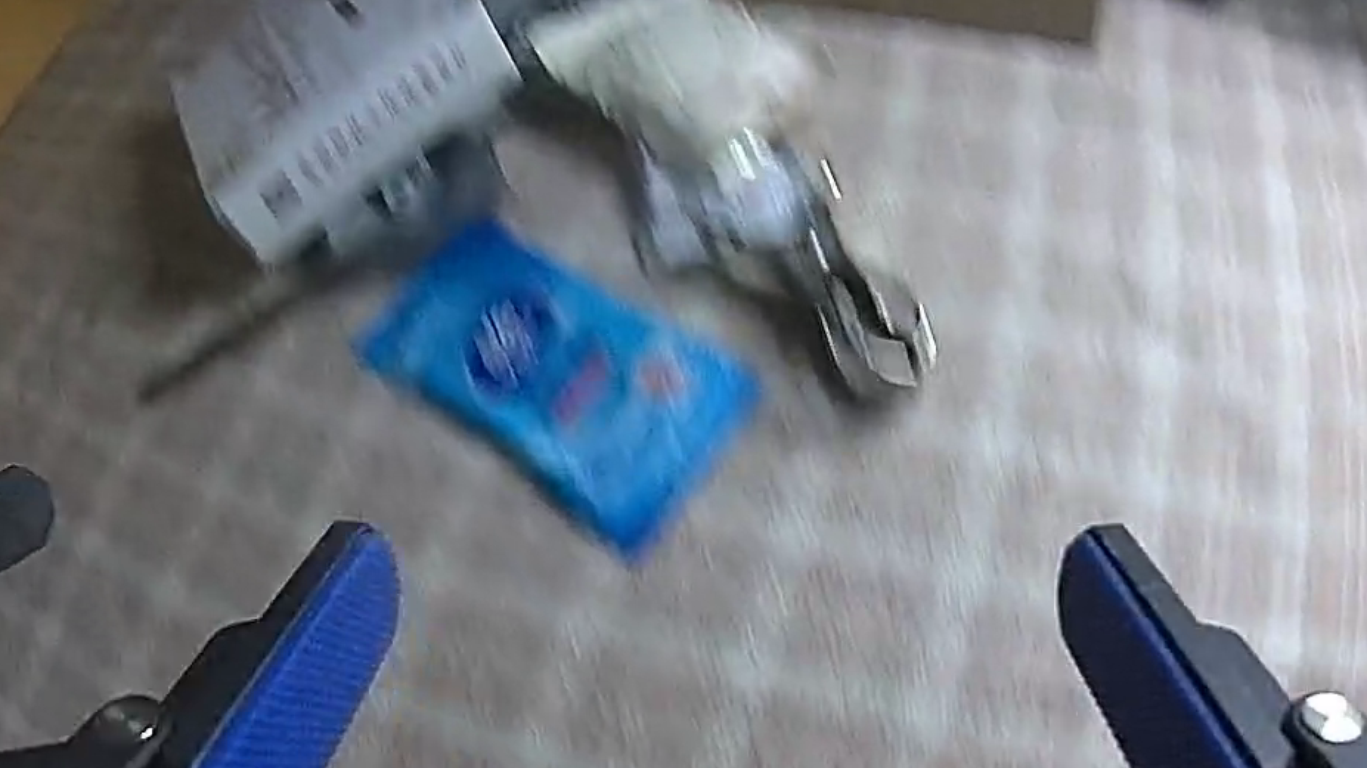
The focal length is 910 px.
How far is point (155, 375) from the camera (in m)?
0.285
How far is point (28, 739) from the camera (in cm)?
21.0
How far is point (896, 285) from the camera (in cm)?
27.5
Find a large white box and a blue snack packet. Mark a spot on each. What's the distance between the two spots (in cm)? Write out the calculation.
Large white box: pixel (334, 83), depth ≈ 28.7 cm
Blue snack packet: pixel (613, 403), depth ≈ 26.0 cm
Difference across the image ≈ 14.5 cm
Depth difference = 28.7 − 26.0 = 2.7 cm
Distance = √(difference across the image² + depth difference²) = √(14.5² + 2.7²) = 14.7 cm
